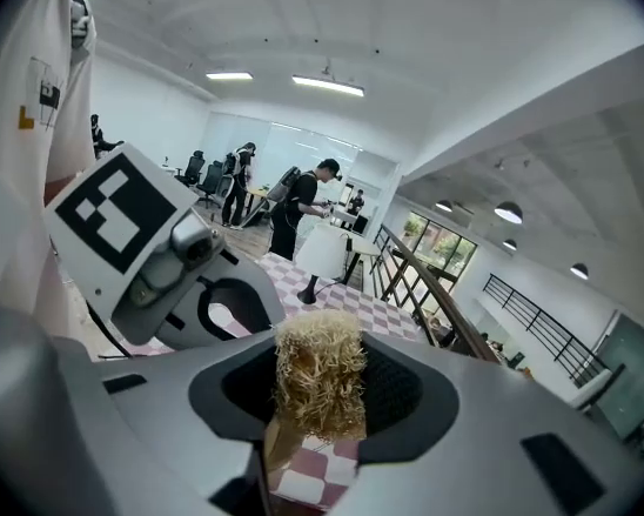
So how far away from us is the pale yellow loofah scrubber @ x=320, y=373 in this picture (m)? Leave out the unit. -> 0.09
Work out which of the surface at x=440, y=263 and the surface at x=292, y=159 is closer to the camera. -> surface at x=292, y=159
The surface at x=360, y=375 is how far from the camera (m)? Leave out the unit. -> 0.09
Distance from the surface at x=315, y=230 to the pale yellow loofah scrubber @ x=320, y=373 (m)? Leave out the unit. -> 0.66
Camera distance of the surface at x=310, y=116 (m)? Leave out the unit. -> 3.07
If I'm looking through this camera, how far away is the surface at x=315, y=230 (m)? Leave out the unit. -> 0.73
